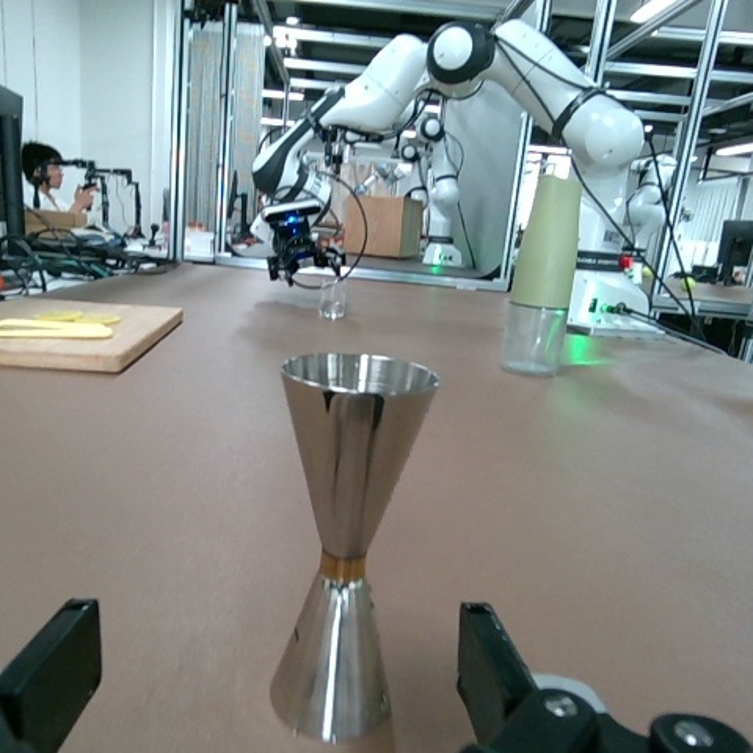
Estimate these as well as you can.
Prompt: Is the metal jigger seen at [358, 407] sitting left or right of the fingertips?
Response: right

